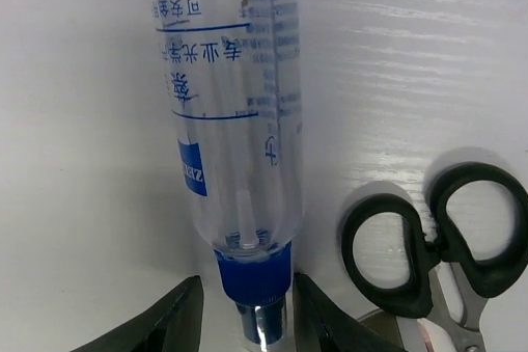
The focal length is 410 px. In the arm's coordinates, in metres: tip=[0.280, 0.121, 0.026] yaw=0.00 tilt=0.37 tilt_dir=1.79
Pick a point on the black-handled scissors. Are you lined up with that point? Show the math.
Black-handled scissors: at (481, 279)
Going straight down, the gripper lands at: (247, 283)
Error right in the image ≈ 0.080 m
Error up in the image ≈ 0.007 m
Image right, in the arm's axes = (cos(yaw), sin(yaw)) = (cos(0.00), sin(0.00)) = (1.000, 0.000)
Image up, in the arm's axes = (-sin(yaw), cos(yaw)) = (0.000, 1.000)
Move = error right · image right + error up · image up = 0.080 · (1.000, 0.000) + 0.007 · (0.000, 1.000) = (0.080, 0.007) m
Target = tip + move = (0.280, 0.121) + (0.080, 0.007) = (0.360, 0.128) m
Length of the move = √(0.080² + 0.007²) = 0.080 m
Lined up (within 0.02 m)? 0.080 ≥ 0.02, so no
